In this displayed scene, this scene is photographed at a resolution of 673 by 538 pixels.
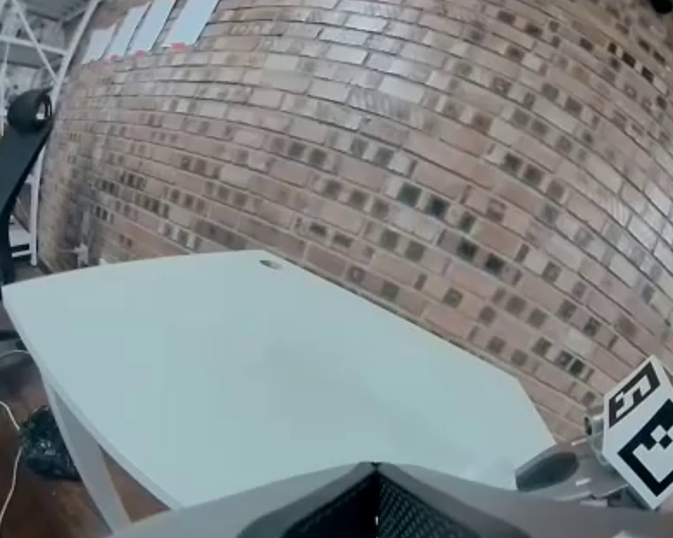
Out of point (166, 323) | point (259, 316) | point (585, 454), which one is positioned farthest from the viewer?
point (259, 316)

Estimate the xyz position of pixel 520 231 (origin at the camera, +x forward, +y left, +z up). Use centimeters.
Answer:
(54.9, -43.5, 11.0)

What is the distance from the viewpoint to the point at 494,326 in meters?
0.58

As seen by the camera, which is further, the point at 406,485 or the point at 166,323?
the point at 166,323

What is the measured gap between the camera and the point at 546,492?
11.7 cm

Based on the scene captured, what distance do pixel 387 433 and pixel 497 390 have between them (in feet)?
1.19

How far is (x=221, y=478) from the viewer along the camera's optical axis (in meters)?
0.13

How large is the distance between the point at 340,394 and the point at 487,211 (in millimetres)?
548

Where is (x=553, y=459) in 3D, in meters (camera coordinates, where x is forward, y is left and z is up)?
(0.152, -0.207, -0.172)

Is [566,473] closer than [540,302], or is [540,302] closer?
[566,473]

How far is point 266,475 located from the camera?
147 mm

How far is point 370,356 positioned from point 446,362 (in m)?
0.20

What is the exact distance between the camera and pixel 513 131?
21.18 inches

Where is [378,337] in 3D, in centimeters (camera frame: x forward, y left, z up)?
(47.3, -7.9, -12.7)

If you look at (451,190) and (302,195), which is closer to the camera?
(451,190)

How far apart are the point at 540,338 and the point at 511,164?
0.45 metres

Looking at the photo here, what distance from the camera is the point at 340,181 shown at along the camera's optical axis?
26.71 inches

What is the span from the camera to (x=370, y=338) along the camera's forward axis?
1.470 ft

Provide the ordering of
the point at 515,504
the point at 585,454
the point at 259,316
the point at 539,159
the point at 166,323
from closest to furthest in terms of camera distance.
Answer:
the point at 515,504
the point at 585,454
the point at 166,323
the point at 259,316
the point at 539,159

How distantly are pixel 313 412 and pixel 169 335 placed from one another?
0.18 metres

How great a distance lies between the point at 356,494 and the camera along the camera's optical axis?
0.07 m

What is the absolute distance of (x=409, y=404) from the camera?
11.64 inches

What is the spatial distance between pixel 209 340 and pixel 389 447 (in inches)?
8.98
